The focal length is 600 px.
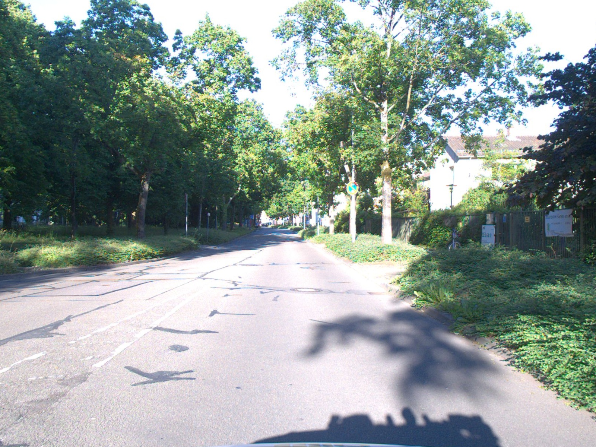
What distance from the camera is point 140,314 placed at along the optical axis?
32.0ft

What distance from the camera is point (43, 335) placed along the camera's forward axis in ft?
26.2

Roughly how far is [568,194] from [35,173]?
94.8 feet

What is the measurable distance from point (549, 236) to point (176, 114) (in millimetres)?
16212

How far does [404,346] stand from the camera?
304 inches

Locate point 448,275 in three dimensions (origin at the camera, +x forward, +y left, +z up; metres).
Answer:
(12.43, -3.10, -1.03)

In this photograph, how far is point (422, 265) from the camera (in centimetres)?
1372

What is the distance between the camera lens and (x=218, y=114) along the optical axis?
31948mm

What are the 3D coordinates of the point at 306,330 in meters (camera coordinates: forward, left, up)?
(8.73, -0.13, -1.48)

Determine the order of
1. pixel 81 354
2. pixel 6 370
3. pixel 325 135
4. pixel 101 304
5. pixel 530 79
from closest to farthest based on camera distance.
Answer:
pixel 6 370
pixel 81 354
pixel 101 304
pixel 530 79
pixel 325 135

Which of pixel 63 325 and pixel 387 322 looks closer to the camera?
pixel 63 325

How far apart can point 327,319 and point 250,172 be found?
59.0 metres

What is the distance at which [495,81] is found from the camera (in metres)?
22.2

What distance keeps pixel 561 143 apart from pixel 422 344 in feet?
32.4

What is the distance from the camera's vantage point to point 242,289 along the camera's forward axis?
13565 mm

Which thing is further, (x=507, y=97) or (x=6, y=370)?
(x=507, y=97)

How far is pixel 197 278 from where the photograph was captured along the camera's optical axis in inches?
640

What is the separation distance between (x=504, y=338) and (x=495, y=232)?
633 inches

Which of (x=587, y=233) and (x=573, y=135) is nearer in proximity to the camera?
(x=573, y=135)

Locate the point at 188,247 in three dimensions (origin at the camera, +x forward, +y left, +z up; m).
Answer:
(33.13, 6.06, -1.26)

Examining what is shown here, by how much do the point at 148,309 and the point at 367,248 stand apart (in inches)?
549

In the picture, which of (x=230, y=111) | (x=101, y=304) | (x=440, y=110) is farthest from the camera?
(x=230, y=111)

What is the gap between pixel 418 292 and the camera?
37.4 feet
